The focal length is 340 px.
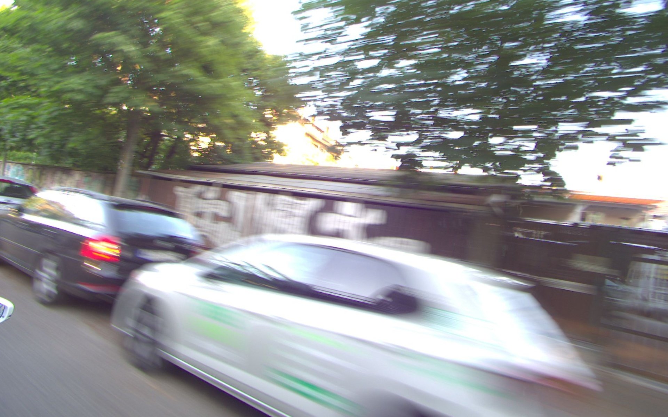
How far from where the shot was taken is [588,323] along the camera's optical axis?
199 inches

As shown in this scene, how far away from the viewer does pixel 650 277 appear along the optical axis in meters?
4.77

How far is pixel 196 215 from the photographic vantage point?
32.2 ft

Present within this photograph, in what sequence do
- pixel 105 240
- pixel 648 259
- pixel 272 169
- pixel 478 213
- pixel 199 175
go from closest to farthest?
pixel 105 240
pixel 648 259
pixel 478 213
pixel 199 175
pixel 272 169

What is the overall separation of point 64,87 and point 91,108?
414cm

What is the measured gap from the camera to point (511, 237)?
5.74 metres

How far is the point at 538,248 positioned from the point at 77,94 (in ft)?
31.1

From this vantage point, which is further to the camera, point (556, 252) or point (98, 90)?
point (98, 90)

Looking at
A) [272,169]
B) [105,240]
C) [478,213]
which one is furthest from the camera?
[272,169]

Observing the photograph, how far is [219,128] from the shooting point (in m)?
10.6

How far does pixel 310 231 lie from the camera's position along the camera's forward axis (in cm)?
773

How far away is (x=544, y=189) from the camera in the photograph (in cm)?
661

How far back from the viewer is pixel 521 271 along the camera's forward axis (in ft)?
18.3

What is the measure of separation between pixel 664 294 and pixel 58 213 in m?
8.35

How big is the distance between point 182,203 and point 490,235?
334 inches

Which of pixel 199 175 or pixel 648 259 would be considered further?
pixel 199 175

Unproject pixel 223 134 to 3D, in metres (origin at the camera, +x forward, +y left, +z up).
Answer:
(10.72, 3.49, 2.51)

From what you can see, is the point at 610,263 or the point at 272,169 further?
the point at 272,169

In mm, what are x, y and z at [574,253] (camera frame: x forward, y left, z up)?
(5235, -3643, -530)

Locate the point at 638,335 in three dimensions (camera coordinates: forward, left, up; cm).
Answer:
(477, -421, -157)

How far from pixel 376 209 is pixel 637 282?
4.18 meters

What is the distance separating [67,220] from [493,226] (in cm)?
591

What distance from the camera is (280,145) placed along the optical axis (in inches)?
726
